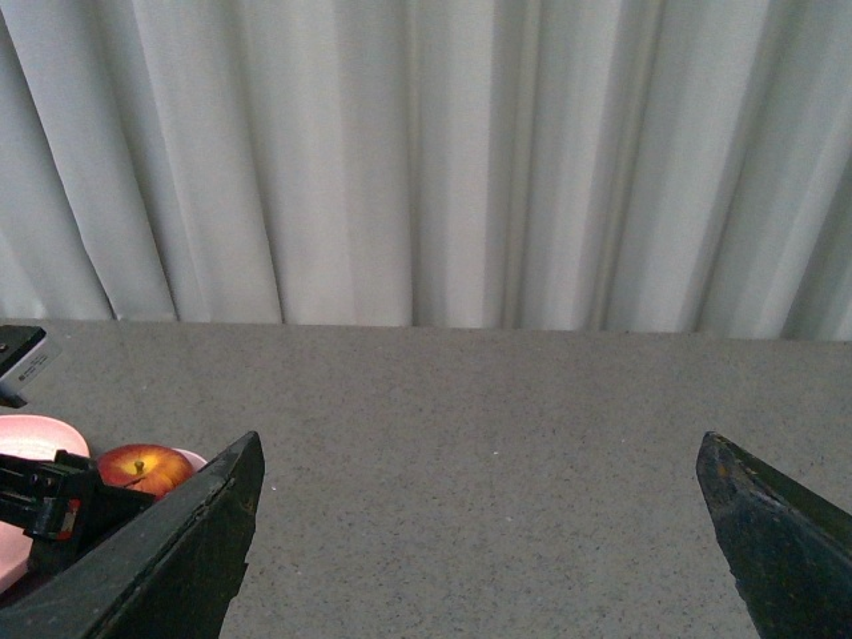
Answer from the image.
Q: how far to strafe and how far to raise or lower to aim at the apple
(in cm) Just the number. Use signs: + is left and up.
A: (+20, -20)
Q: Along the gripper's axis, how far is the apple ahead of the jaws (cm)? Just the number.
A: 19
